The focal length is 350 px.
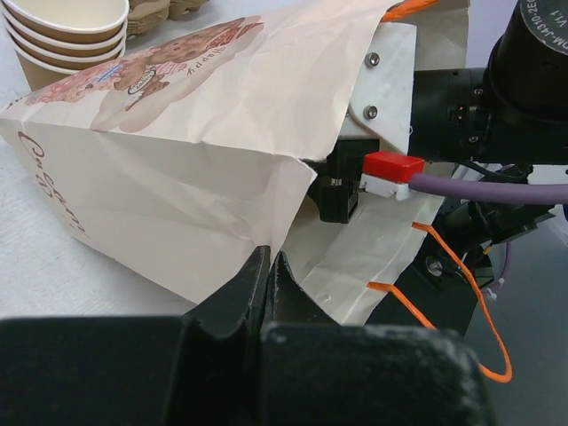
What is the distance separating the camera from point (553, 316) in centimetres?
56.6

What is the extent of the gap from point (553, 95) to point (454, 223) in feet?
1.199

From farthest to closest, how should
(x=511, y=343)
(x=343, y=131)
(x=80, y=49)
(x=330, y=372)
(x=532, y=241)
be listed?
(x=532, y=241), (x=511, y=343), (x=80, y=49), (x=343, y=131), (x=330, y=372)

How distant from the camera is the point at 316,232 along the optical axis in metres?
0.232

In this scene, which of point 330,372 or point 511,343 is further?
point 511,343

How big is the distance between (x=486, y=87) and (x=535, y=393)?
490 millimetres

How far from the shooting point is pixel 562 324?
56.5 cm

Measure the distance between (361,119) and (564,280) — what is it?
704mm

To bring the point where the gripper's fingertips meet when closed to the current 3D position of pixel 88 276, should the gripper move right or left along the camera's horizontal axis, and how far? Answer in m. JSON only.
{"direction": "left", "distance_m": 0.164}

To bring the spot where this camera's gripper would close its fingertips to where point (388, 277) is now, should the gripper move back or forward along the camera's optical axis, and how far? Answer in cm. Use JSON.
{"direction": "forward", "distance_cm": 8.4}

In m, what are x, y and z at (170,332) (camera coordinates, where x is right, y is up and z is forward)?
(-0.011, -0.011, 0.033)

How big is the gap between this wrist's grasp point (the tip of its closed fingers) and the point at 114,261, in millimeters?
225

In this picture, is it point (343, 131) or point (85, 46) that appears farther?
point (85, 46)

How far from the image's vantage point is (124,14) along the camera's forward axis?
27.5cm

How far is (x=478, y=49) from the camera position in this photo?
633 millimetres

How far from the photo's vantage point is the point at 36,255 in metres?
0.292

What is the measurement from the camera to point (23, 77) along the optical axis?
357mm

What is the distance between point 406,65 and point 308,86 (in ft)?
0.137

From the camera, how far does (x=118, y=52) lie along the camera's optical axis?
0.959 feet

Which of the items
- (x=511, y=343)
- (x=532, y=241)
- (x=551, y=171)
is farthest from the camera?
(x=532, y=241)

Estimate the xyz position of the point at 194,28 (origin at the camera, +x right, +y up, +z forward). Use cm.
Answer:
(-12.6, 27.1, 49.9)

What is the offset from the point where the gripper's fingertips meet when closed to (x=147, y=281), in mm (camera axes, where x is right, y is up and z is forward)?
(-119, -43, 172)

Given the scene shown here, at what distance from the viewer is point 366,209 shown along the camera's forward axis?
0.778 ft

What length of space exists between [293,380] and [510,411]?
557 millimetres

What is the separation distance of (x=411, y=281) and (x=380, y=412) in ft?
1.532

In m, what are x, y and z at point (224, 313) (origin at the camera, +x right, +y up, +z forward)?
(-0.013, -0.022, 0.080)
